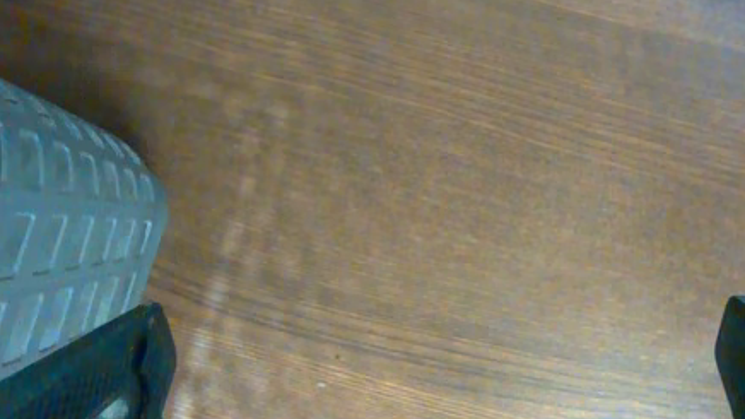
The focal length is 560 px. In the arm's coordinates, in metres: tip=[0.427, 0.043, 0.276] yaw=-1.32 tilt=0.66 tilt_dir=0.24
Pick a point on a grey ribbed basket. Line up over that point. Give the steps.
Grey ribbed basket: pixel (35, 200)
Spot straight below the gripper: (442, 269)
Error right in the picture ≈ -0.167 m
Error up in the picture ≈ 0.032 m
Picture right, in the arm's axes = (cos(yaw), sin(yaw)) = (cos(-1.32), sin(-1.32)) = (0.248, -0.969)
Picture up, in the arm's axes = (-sin(yaw), cos(yaw)) = (0.969, 0.248)
Move = error right * picture right + error up * picture up = -0.167 * (0.248, -0.969) + 0.032 * (0.969, 0.248) = (-0.010, 0.170) m
New position = tip + move = (0.427, 0.043) + (-0.010, 0.170) = (0.417, 0.213) m
Length of the move = sqrt((-0.010)^2 + 0.170^2) = 0.170 m
Lined up before the move (within 0.02 m)? 0.170 >= 0.02, so no
